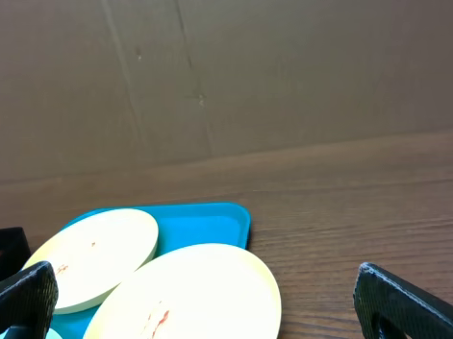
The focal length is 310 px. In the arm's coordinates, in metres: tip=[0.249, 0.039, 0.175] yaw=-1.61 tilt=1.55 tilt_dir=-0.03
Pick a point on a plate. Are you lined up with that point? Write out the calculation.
Plate: at (201, 294)
Where the gripper would land, going straight down: below the image
Gap right in the image: about -0.047 m
Gap up in the image: about 0.163 m
Image right, in the arm's axes = (cos(yaw), sin(yaw)) = (cos(-1.61), sin(-1.61)) = (-0.039, -0.999)
Image up, in the arm's axes = (-sin(yaw), cos(yaw)) = (0.999, -0.039)
Move = gap right * image right + gap up * image up = -0.047 * (-0.039, -0.999) + 0.163 * (0.999, -0.039) = (0.165, 0.041) m
Goal = tip + move = (0.249, 0.039) + (0.165, 0.041) = (0.414, 0.080) m
Distance to move = sqrt(0.165^2 + 0.041^2) = 0.170 m
Lined up (within 0.02 m)? 0.170 >= 0.02, so no
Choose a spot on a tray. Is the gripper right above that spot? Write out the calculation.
Tray: at (192, 223)
Where the gripper would land, going straight down: below the image
Gap right in the image: about -0.064 m
Gap up in the image: about 0.300 m
Image right, in the arm's axes = (cos(yaw), sin(yaw)) = (cos(-1.61), sin(-1.61)) = (-0.039, -0.999)
Image up, in the arm's axes = (-sin(yaw), cos(yaw)) = (0.999, -0.039)
Move = gap right * image right + gap up * image up = -0.064 * (-0.039, -0.999) + 0.300 * (0.999, -0.039) = (0.302, 0.052) m
Goal = tip + move = (0.249, 0.039) + (0.302, 0.052) = (0.551, 0.091) m
Distance to move = sqrt(0.302^2 + 0.052^2) = 0.306 m
Lined up (within 0.02 m)? 0.306 >= 0.02, so no
